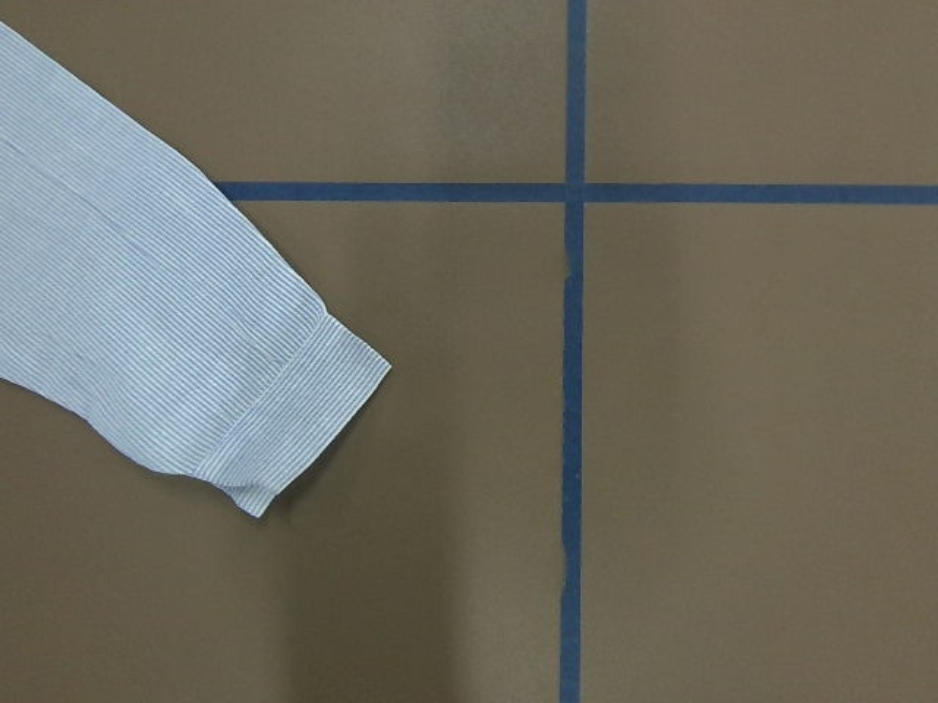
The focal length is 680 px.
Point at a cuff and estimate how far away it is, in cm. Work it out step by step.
Location: (327, 381)
Edges: (230, 496), (361, 340)
Apparent span = √((361 − 230)² + (496 − 340)²) = 204 px
Real span ≈ 10.3 cm
Distance from the camera = focal length × real span ÷ apparent span = 680 × 10.3 ÷ 204 = 34.3 cm
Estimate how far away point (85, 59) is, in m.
0.371
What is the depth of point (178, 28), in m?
0.370
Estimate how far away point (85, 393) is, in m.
0.356
